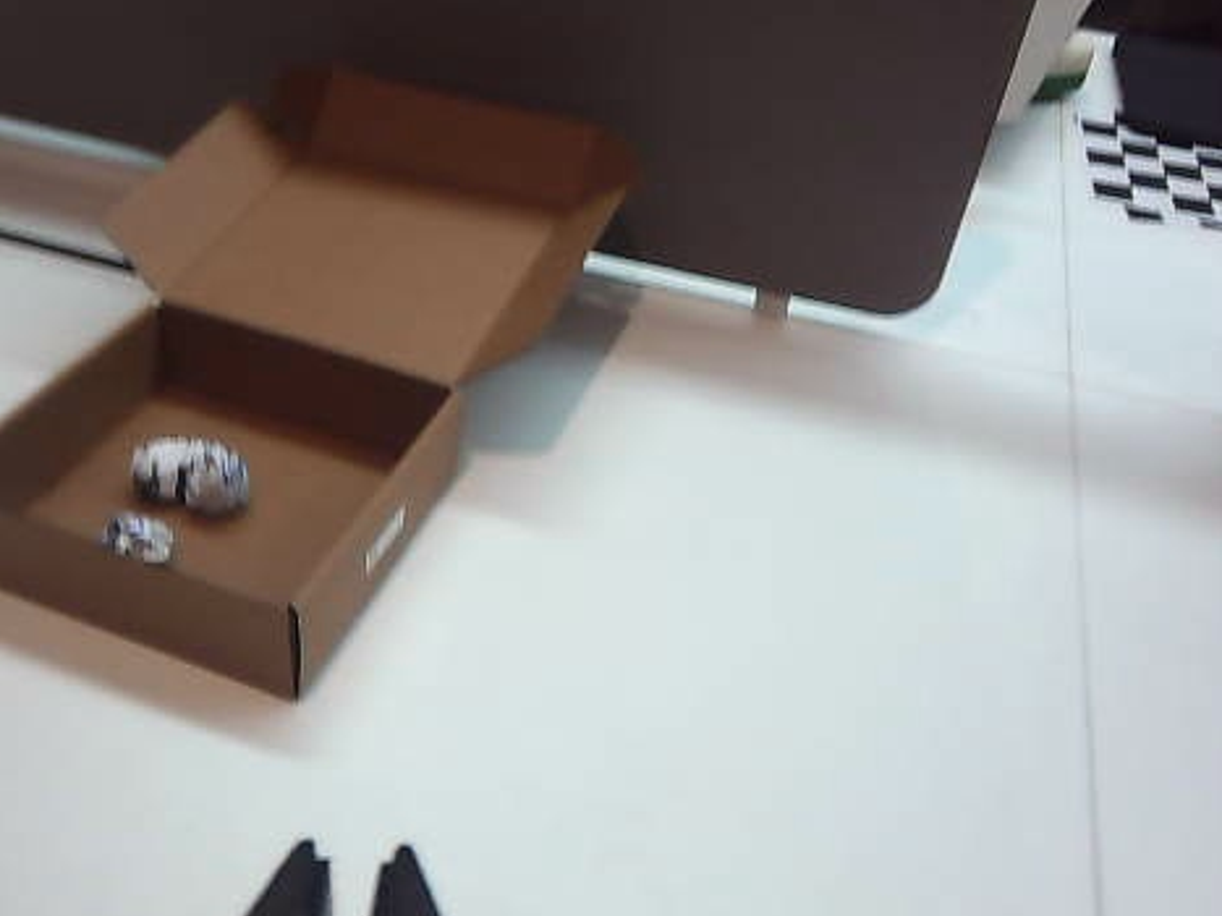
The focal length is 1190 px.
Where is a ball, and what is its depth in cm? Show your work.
Pixel: (139, 537)
Edges: (105, 527), (173, 547)
Span in the image = √((173 - 105)² + (547 - 527)²) = 71 px
True span ≈ 3.5 cm
Distance = focal length · true span / span in the image = 1190 · 3.5 / 71 = 58.7 cm
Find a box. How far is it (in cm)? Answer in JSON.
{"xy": [357, 571], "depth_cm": 58.2}
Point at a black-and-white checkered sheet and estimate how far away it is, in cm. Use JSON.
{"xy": [1191, 174], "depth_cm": 107.2}
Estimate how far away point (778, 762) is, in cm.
54.9
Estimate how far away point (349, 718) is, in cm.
55.6
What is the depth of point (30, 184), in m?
0.93
